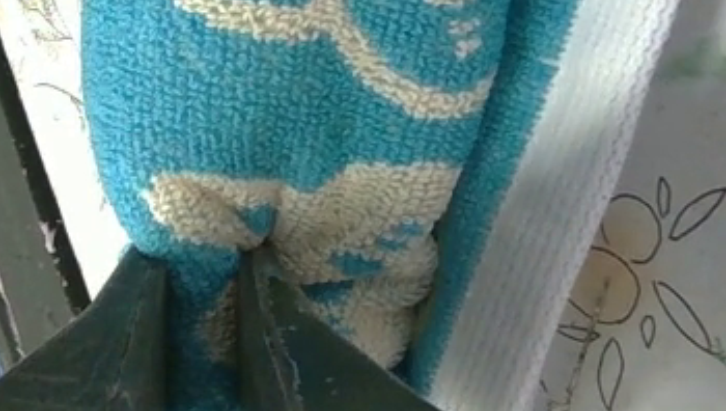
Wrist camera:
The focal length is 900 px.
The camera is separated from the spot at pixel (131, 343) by 95 mm.
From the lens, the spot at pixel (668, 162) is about 133 mm away.
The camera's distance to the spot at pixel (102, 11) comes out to 117 mm.
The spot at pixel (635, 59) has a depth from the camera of 121 mm.
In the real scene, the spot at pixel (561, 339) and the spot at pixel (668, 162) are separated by 33 mm, point to point.
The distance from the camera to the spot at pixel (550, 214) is 133 mm.
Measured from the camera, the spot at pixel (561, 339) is 148 mm away.
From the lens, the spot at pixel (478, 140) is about 138 mm away.
